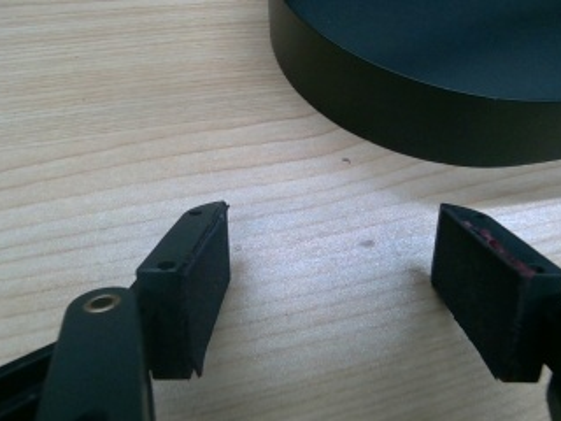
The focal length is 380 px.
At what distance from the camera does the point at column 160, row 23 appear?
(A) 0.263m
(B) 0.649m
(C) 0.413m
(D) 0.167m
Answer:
(D) 0.167m
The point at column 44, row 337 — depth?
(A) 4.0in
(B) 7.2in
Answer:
(A) 4.0in
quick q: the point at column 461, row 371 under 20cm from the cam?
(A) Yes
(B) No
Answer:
(A) Yes
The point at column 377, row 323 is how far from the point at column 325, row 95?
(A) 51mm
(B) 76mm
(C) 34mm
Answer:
(B) 76mm
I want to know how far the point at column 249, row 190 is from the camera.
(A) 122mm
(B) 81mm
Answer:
(A) 122mm
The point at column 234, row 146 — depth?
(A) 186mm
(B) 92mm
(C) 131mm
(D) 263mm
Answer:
(C) 131mm
